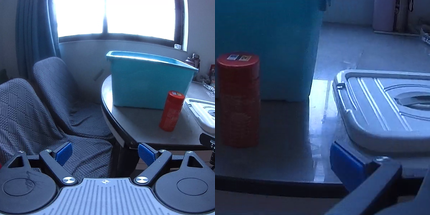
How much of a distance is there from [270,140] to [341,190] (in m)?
0.115

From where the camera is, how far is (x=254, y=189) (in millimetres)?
280

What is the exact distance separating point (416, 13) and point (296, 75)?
84.6 centimetres

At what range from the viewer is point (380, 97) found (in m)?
0.449

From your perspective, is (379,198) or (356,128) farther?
(356,128)

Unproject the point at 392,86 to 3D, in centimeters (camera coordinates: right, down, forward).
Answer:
(13.2, -3.6, 49.2)

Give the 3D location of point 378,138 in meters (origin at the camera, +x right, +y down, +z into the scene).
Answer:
(0.073, 0.040, 0.339)

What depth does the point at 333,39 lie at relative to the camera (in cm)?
80.9

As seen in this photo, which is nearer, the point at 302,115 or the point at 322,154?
the point at 322,154

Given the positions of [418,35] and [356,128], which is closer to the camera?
[356,128]

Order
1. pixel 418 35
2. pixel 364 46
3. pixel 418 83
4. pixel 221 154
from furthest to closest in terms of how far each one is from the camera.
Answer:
1. pixel 418 35
2. pixel 364 46
3. pixel 418 83
4. pixel 221 154

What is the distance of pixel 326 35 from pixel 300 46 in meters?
0.486

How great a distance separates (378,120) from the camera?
381 mm

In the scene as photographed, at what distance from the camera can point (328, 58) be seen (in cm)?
64.2

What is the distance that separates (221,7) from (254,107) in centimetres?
14.5

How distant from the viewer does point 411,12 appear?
3.361ft

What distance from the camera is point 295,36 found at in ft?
1.199

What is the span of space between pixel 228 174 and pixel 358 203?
0.239m

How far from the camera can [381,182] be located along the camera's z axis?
8.1 centimetres

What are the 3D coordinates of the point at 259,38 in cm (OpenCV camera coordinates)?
(-8.6, -9.6, 35.7)

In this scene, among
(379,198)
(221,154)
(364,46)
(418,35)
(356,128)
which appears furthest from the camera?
(418,35)

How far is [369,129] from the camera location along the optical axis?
13.73 inches
